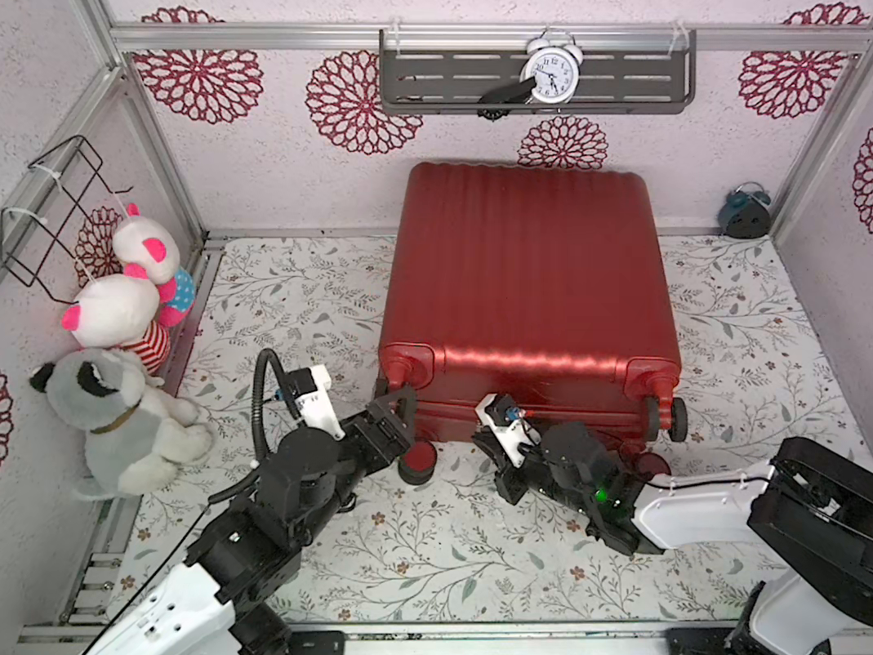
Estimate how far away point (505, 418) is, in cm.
74.2
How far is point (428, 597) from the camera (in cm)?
81.1
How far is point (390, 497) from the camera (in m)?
0.896
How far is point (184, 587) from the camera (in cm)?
52.9
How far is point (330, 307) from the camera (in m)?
1.123
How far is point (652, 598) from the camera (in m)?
0.811
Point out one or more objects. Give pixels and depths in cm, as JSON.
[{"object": "white pink plush toy", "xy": [148, 250], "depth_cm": 93.7}, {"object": "grey white plush dog", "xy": [130, 421], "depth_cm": 84.5}]
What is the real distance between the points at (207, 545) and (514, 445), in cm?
36.4
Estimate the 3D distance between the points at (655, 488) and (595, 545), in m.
0.251
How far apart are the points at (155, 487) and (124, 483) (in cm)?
4.1
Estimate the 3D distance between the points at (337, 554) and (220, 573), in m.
0.330
